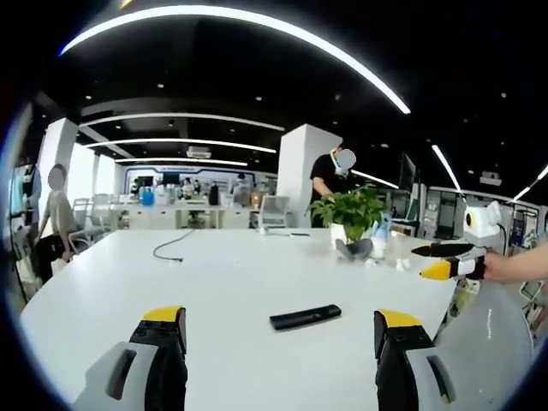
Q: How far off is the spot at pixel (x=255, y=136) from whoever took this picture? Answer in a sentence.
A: The range from the camera to the spot at pixel (x=255, y=136) is 4.22 meters.
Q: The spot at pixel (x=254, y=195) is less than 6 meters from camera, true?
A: yes
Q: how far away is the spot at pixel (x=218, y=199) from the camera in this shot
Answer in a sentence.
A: The camera is separated from the spot at pixel (x=218, y=199) by 3.28 meters.
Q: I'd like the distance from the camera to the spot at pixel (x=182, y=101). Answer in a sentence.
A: The photo places the spot at pixel (x=182, y=101) at a depth of 2.24 meters.
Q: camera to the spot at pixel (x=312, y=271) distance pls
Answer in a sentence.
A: From where the picture was taken, the spot at pixel (x=312, y=271) is about 0.58 meters away.
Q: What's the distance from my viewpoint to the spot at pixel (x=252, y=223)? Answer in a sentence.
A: In this image, the depth of the spot at pixel (x=252, y=223) is roughly 2.89 meters.
